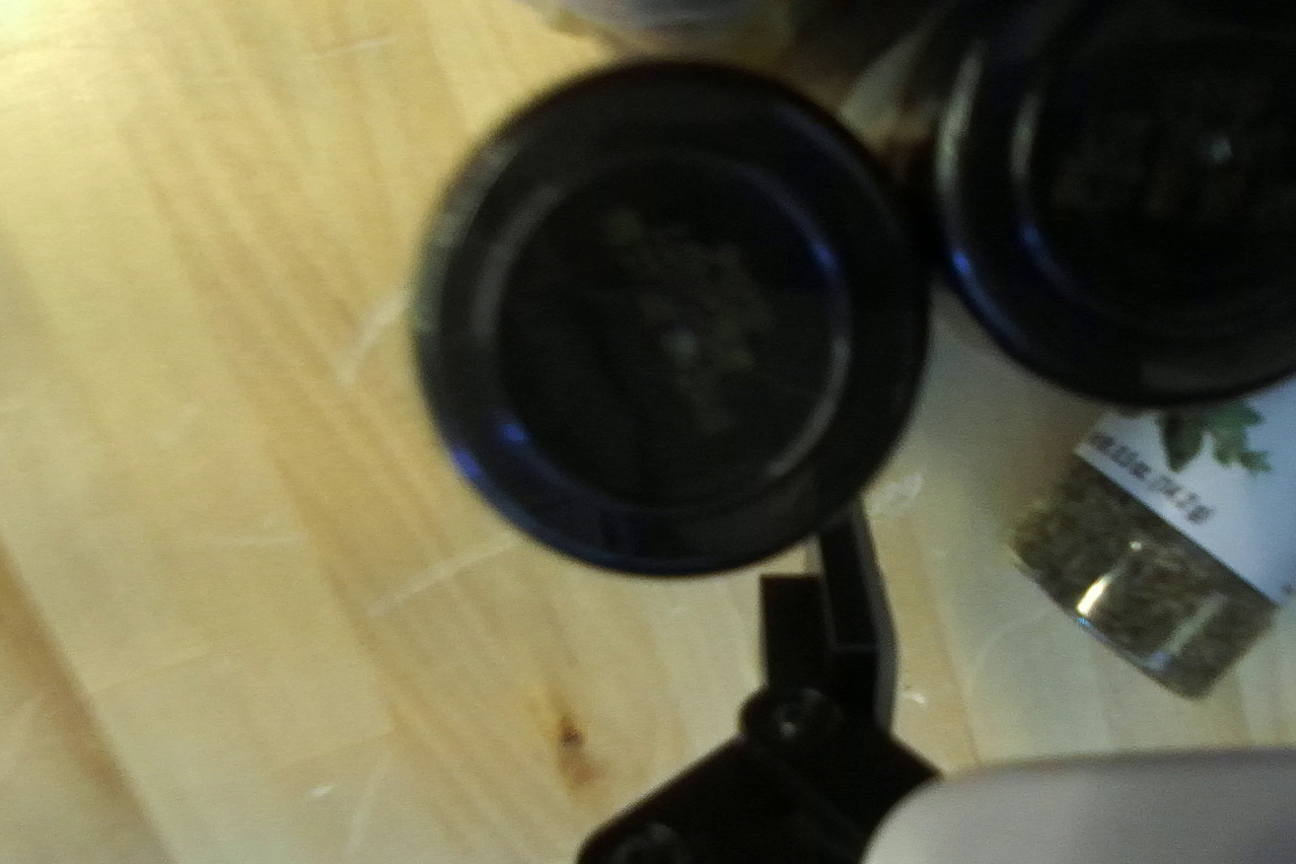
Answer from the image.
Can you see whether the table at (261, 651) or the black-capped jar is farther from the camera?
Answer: table
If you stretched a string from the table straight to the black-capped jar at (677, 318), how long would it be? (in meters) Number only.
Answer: 0.161
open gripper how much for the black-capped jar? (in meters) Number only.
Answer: 0.043
